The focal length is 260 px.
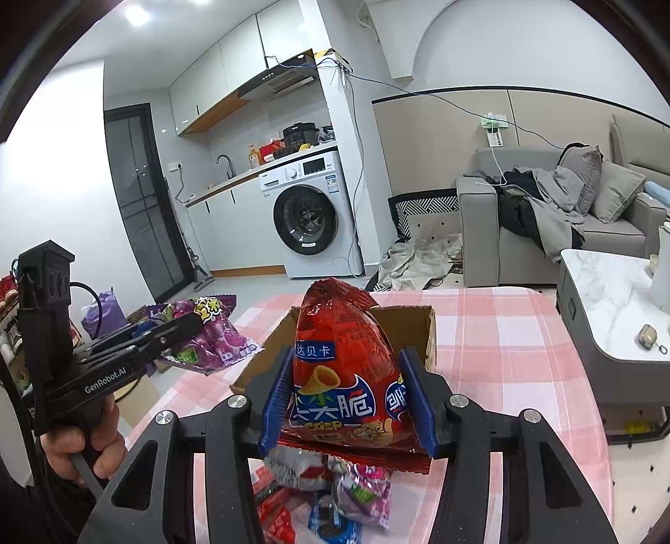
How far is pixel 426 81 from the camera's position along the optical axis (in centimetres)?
191.8

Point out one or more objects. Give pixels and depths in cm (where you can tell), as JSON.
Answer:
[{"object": "cardboard box", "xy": [427, 331]}, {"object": "puffy red crisp bag", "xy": [344, 368], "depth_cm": 8.9}, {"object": "marble side table", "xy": [607, 293]}]

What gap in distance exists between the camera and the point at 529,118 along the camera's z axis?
5.381 ft

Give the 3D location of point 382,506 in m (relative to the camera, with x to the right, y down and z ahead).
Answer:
(0.035, 0.210, 0.182)

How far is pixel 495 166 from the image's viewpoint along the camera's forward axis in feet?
5.935

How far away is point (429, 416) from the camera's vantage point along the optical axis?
6.9 cm

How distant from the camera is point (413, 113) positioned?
2.147m

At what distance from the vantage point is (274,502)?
0.762ft

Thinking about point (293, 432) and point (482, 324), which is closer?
point (293, 432)

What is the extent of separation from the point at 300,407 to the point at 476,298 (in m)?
0.566

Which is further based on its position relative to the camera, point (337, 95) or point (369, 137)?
point (369, 137)

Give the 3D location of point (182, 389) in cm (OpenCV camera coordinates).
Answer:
(-38.2, 23.1, 47.7)

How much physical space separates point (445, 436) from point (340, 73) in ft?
6.983

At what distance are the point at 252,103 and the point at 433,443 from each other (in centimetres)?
372.5

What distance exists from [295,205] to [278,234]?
0.340 m

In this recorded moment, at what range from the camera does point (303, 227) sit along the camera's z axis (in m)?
2.378

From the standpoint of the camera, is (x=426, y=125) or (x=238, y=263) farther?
(x=238, y=263)

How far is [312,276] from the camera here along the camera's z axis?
2478 millimetres
